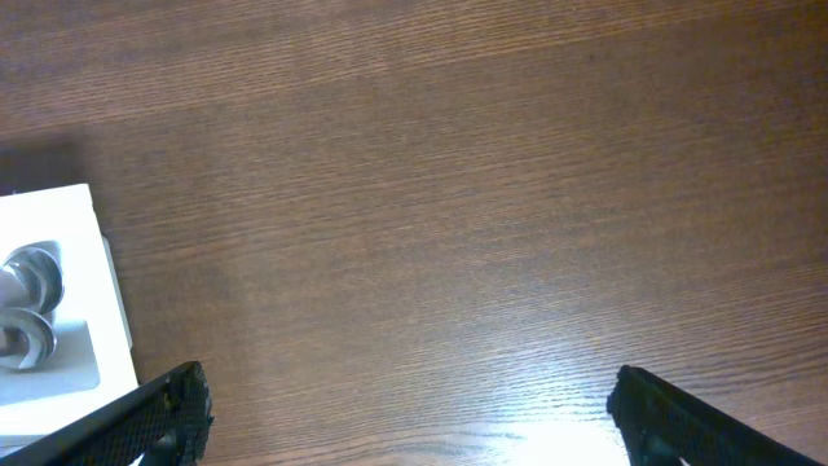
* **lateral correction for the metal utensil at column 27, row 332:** left
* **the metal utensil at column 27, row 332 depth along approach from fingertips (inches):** 5.0
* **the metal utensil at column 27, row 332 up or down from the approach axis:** down
